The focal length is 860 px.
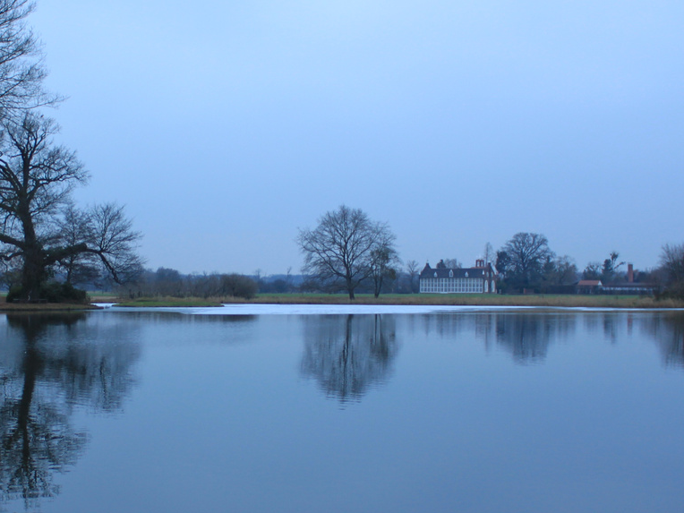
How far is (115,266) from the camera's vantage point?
52.5 m

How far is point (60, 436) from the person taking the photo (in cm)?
919

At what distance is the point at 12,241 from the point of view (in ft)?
142

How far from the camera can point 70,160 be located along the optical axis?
50.2m

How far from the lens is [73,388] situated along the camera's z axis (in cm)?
1325

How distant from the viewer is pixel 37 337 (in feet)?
81.7

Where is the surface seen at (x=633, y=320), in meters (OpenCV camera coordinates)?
(13.91, 3.19, 44.33)

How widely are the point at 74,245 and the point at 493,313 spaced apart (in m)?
25.0

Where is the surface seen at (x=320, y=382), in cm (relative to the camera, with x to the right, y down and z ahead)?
(-40, 218, 1484)

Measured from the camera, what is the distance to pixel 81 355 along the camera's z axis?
1874cm

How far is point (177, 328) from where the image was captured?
31.2 meters

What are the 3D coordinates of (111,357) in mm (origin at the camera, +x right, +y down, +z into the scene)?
(-5123, 2244, 18539)

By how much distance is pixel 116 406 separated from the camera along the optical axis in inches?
455
